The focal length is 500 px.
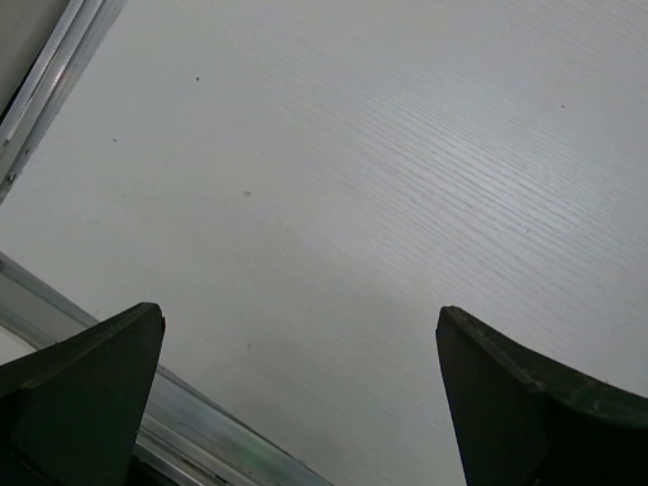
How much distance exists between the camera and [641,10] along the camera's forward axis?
1.086 feet

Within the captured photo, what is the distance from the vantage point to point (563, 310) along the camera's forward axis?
32.1 centimetres

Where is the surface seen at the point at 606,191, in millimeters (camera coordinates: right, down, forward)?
(183, -33, 324)

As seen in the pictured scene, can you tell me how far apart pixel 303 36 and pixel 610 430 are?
340mm

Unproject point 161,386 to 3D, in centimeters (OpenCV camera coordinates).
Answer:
(-11.9, 10.5, 35.6)

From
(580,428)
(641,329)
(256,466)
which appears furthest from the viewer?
(256,466)

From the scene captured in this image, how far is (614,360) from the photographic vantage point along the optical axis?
316 millimetres

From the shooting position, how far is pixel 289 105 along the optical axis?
349 millimetres

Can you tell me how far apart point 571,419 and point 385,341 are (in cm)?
26.4

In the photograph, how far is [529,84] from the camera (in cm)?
33.4

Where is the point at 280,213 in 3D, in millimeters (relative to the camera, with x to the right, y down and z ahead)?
(-30, -20, 343)

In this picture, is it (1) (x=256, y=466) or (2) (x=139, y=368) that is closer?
(2) (x=139, y=368)

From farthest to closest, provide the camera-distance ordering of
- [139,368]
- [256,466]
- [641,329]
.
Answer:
[256,466], [641,329], [139,368]

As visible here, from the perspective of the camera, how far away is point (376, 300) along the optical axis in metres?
0.33

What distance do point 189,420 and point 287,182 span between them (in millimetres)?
185

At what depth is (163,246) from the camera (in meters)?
0.35

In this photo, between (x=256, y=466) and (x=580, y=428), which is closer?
(x=580, y=428)

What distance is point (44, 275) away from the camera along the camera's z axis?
0.36 m

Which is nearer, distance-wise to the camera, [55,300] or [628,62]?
[628,62]

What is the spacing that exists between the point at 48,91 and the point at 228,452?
0.32m

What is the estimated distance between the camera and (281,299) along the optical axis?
339 mm

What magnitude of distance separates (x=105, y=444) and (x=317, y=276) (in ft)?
0.76

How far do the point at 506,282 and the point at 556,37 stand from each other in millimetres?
166
